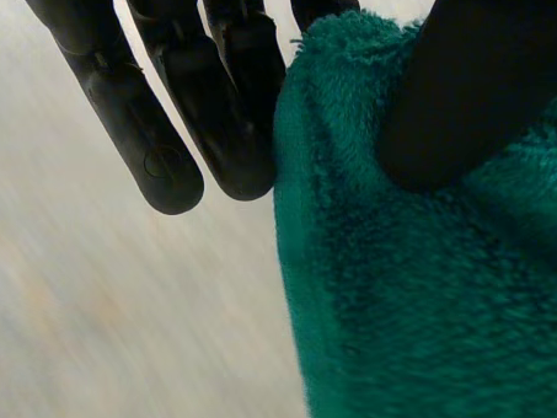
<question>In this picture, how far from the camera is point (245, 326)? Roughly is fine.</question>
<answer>49 centimeters</answer>
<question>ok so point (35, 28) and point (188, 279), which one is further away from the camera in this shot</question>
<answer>point (35, 28)</answer>
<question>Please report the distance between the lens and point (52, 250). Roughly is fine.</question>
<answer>50 centimeters</answer>
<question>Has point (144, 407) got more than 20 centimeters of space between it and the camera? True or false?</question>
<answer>true</answer>
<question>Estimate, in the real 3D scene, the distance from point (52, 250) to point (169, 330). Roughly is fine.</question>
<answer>15 centimeters</answer>
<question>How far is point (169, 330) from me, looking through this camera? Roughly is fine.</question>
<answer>49 centimeters</answer>
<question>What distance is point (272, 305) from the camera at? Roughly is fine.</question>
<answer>50 centimeters</answer>
